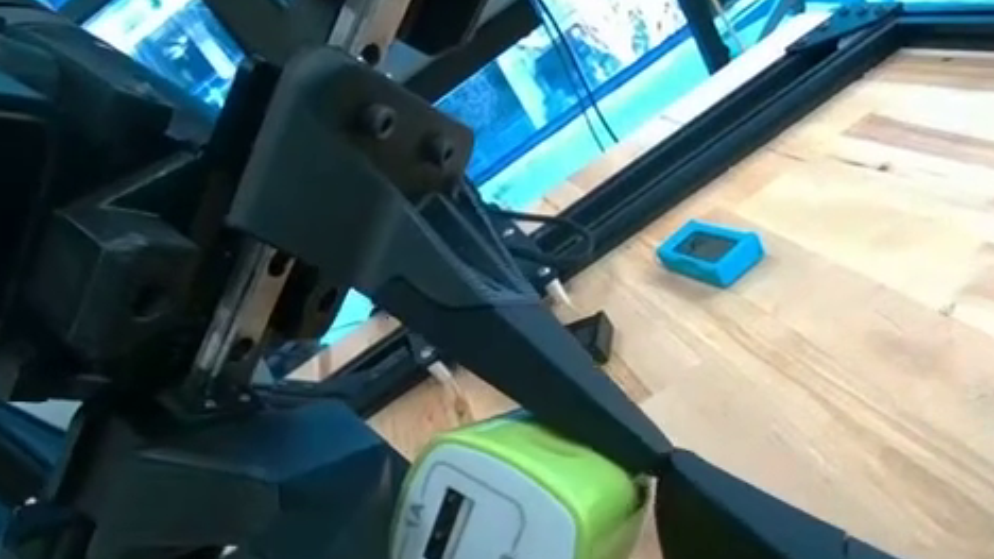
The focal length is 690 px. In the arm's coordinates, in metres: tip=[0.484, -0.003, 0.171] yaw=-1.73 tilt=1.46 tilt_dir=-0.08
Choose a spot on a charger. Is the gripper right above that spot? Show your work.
Charger: pixel (521, 515)
Spot straight below the gripper: (537, 476)
Error right in the picture ≈ 0.002 m
Error up in the picture ≈ -0.020 m
Picture right, in the arm's axes = (cos(yaw), sin(yaw)) = (cos(-1.73), sin(-1.73)) = (-0.159, -0.987)
Picture up, in the arm's axes = (-sin(yaw), cos(yaw)) = (0.987, -0.159)
Move = error right * picture right + error up * picture up = 0.002 * (-0.159, -0.987) + (-0.020) * (0.987, -0.159) = (-0.020, 0.001) m
Target = tip + move = (0.484, -0.003) + (-0.020, 0.001) = (0.464, -0.002) m
Length of the move = sqrt((-0.020)^2 + 0.001^2) = 0.02002 m
Lined up (within 0.02 m)? 0.02002 >= 0.02, so no
